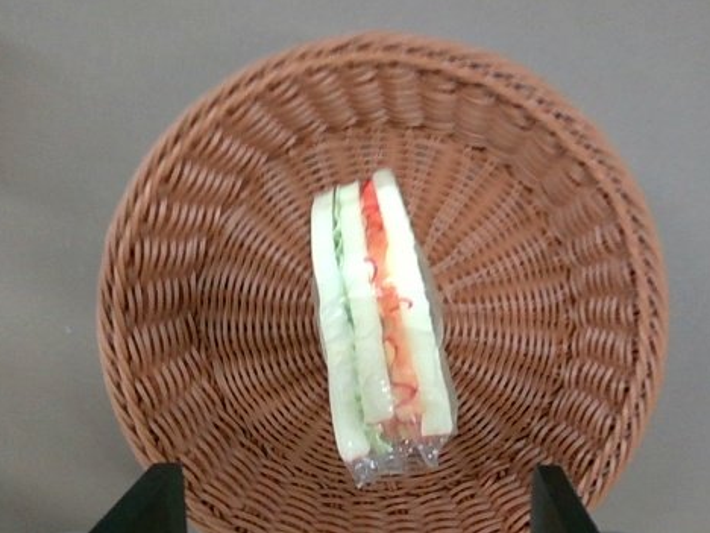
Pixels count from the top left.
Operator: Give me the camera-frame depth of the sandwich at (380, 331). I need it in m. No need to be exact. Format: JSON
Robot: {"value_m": 0.24}
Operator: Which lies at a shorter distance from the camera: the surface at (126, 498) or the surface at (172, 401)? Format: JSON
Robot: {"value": "surface at (126, 498)"}
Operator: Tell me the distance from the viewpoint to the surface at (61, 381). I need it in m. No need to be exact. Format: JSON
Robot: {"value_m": 0.38}
